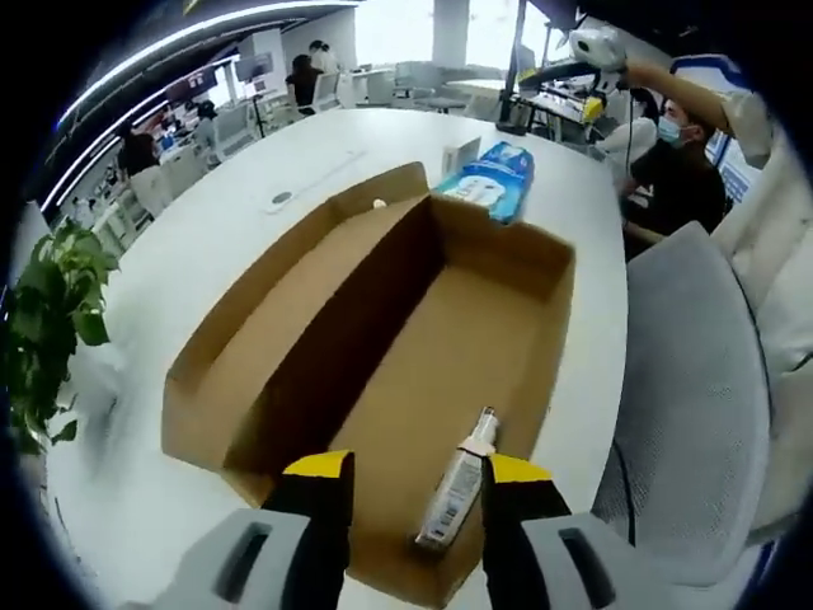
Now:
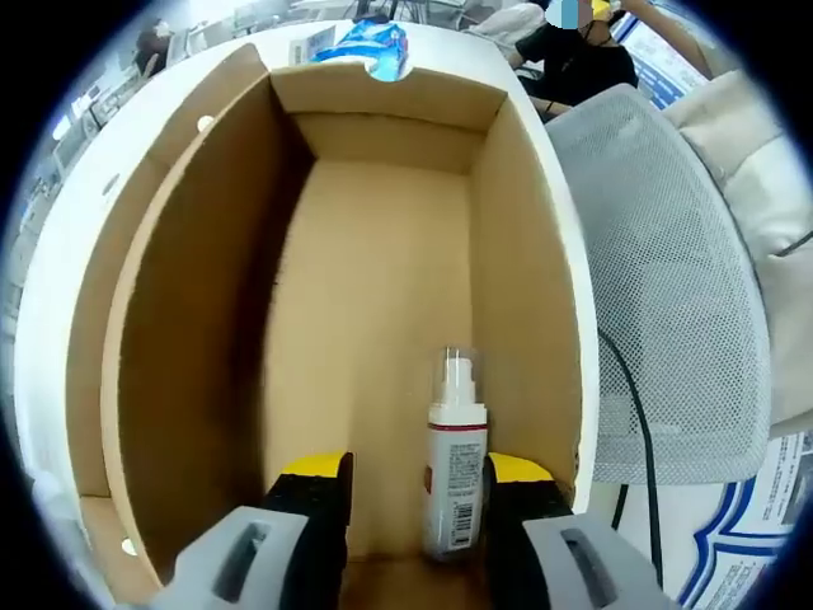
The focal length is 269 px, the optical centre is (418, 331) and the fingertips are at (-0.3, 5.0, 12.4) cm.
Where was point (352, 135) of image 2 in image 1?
[473, 252]
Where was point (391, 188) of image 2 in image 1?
[490, 301]
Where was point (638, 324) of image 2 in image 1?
[656, 455]
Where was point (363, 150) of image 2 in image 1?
[479, 267]
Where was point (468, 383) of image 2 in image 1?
[491, 431]
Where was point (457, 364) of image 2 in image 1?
[489, 418]
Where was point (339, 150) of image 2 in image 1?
[463, 261]
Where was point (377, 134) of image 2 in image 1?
[490, 256]
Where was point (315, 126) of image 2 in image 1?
[450, 239]
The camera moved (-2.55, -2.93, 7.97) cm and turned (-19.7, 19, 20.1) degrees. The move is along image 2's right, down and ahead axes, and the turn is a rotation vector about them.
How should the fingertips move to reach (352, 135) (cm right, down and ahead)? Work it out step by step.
Match in image 1: (473, 252)
Lens distortion: too large to triangulate
Depth ≈ 14.9 cm
Right of the camera ≈ -4.7 cm
Down from the camera ≈ -14.0 cm
Offset = (right, down, depth) - fingertips = (-4.7, -14.0, 14.9) - (-0.3, 5.0, 12.4) = (-4.4, -19.0, 2.5) cm
Would the fingertips close on that exact spot? no
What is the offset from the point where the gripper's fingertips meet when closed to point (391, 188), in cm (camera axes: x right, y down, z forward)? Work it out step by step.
Match in image 1: (490, 301)
Lens distortion: too large to triangulate
Depth ≈ 17.7 cm
Right of the camera ≈ -2.0 cm
Down from the camera ≈ -10.5 cm
Offset = (right, down, depth) - fingertips = (-2.0, -10.5, 17.7) - (-0.3, 5.0, 12.4) = (-1.7, -15.5, 5.3) cm
Would the fingertips close on that exact spot? no
